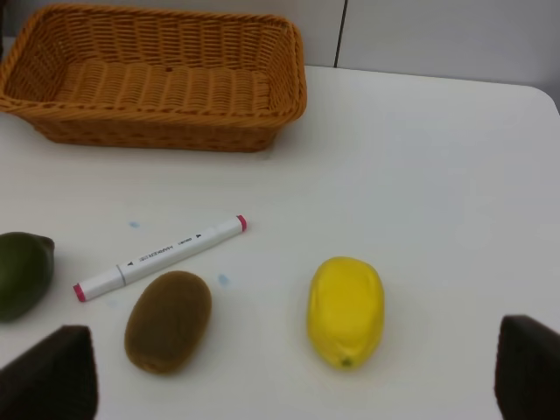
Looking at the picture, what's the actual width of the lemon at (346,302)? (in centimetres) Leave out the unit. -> 5.5
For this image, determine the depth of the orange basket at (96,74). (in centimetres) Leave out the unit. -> 61.9
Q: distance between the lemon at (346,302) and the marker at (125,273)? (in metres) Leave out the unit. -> 0.181
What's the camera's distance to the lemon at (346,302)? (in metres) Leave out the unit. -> 0.390
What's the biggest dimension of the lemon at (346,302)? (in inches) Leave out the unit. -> 3.4
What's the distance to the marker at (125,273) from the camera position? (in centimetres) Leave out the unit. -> 43.2
